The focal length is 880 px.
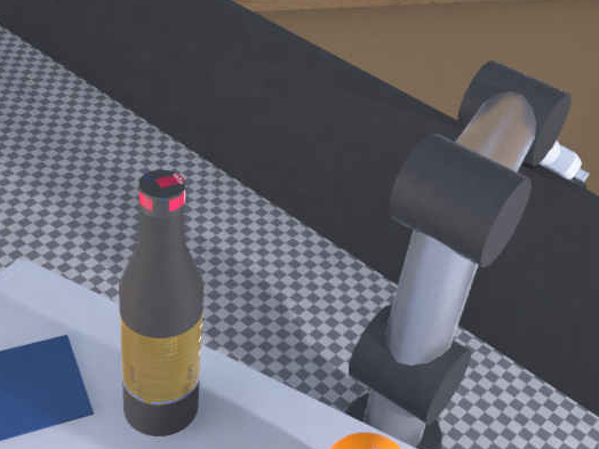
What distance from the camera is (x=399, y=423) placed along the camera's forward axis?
40.39 inches

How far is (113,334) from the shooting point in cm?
78.2

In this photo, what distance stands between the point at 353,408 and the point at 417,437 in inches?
3.75

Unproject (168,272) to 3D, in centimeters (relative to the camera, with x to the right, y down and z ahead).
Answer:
(-8.9, 3.3, 60.6)

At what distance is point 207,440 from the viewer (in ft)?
2.319

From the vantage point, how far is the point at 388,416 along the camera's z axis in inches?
40.37

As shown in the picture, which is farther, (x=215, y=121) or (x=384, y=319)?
(x=215, y=121)

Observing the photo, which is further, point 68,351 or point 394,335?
point 394,335

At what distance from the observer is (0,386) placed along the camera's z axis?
28.54 inches

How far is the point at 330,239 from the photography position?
1404 mm

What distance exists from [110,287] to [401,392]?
504 mm

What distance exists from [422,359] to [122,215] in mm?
631

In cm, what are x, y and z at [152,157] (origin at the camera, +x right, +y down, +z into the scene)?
(-25.3, -11.7, 153.0)

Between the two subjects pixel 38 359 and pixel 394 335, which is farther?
pixel 394 335

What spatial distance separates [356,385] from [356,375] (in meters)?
0.182

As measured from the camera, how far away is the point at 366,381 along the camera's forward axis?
1003mm

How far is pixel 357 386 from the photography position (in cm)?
118.6
